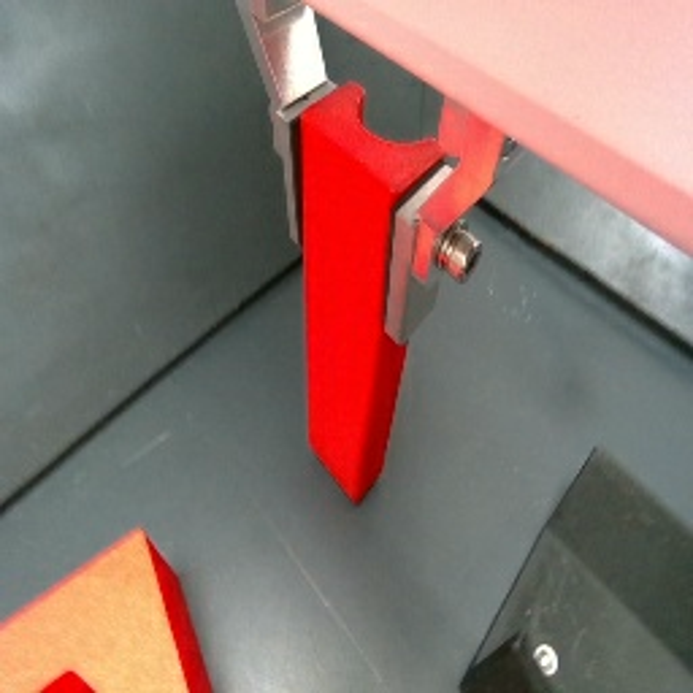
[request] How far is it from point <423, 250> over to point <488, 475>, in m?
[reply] 0.161m.
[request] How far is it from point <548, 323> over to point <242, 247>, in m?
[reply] 0.216m.
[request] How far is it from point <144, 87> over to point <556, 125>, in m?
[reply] 0.260m.
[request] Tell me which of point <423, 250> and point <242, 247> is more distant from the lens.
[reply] Point <242, 247>.
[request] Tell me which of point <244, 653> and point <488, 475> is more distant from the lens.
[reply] Point <488, 475>.
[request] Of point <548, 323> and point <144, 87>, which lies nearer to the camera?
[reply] Point <144, 87>.
